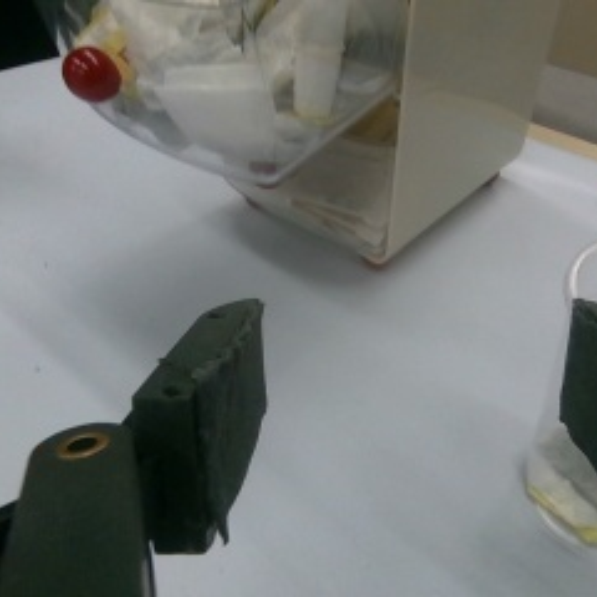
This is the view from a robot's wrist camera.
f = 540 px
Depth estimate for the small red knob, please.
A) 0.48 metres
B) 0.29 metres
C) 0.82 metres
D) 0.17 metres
D
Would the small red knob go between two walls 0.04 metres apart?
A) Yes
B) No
A
